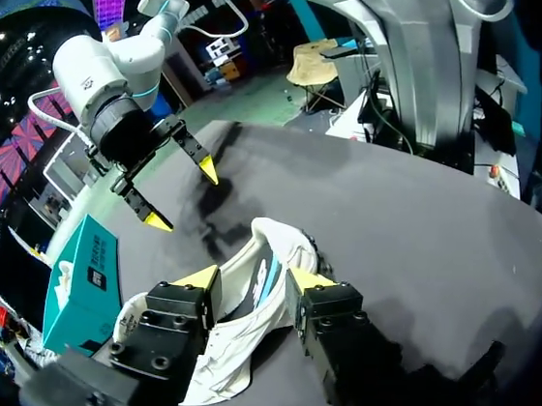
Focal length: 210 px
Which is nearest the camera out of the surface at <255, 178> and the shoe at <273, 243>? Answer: The shoe at <273, 243>
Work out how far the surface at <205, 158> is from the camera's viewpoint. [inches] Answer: 9.8 in
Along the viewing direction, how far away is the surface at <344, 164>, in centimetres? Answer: 35.2 cm
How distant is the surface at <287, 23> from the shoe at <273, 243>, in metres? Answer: 4.809 m
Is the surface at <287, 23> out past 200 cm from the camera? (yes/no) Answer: Yes
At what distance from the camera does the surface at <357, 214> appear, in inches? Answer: 11.0 in
